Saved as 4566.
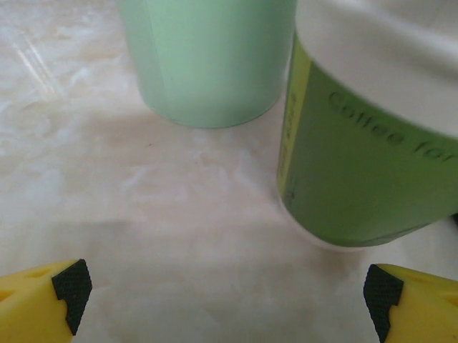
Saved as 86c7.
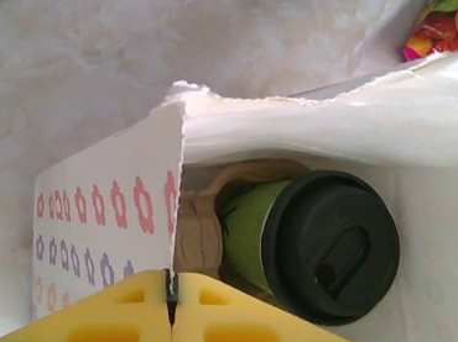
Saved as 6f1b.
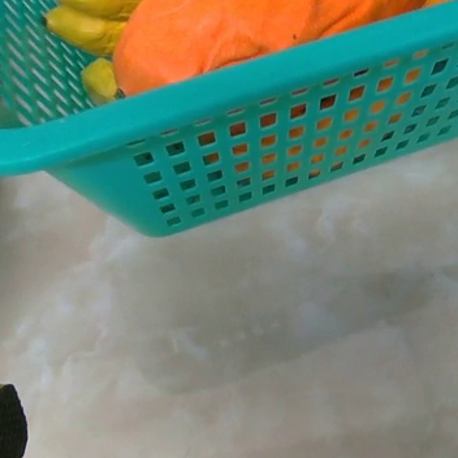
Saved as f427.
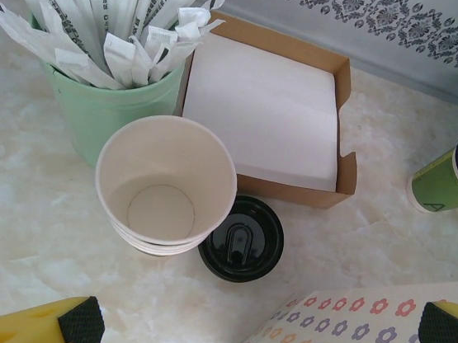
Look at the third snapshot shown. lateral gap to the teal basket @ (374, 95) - 36 mm right
